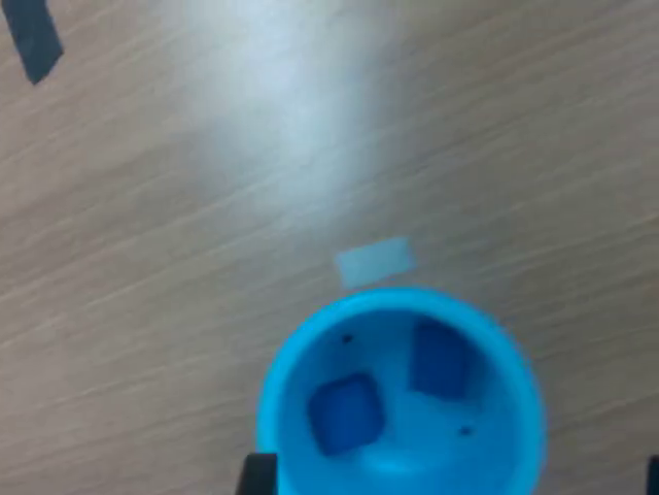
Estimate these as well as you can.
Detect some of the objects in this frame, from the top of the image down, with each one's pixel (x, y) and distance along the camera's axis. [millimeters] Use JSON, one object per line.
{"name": "dark gray tape strip", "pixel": [30, 23], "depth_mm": 317}
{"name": "light blue tape piece", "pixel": [372, 263], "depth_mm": 294}
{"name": "blue bowl", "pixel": [397, 391], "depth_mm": 291}
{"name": "blue cube", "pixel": [345, 415], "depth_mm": 278}

